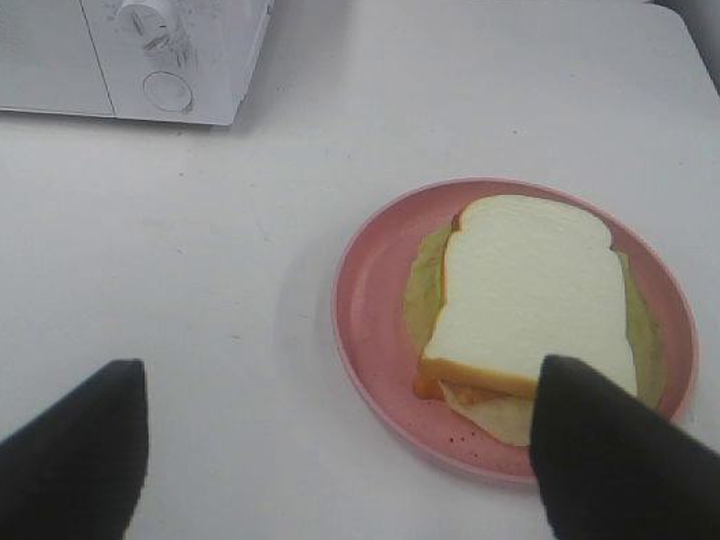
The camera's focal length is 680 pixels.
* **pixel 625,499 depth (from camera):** 9.3 centimeters
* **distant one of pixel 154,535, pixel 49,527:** pixel 154,535
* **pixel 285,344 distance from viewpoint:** 41.7 centimeters
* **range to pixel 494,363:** 35.7 centimeters
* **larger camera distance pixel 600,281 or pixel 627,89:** pixel 627,89
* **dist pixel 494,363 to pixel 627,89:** 35.0 centimeters
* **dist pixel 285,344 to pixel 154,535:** 12.5 centimeters
